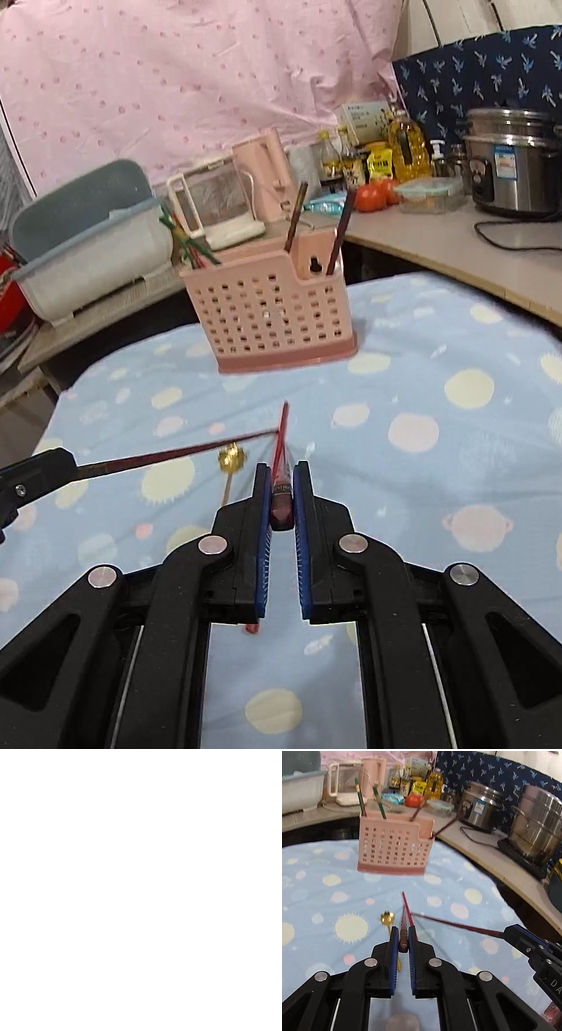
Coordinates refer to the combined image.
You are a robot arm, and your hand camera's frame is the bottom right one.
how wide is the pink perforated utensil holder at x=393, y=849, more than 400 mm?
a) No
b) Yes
a)
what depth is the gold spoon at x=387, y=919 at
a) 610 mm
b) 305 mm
b)
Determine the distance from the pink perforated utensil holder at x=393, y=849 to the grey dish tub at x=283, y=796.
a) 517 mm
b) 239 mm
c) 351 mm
a)
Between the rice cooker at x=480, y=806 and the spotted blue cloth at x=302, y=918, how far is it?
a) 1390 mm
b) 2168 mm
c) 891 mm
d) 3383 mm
c)
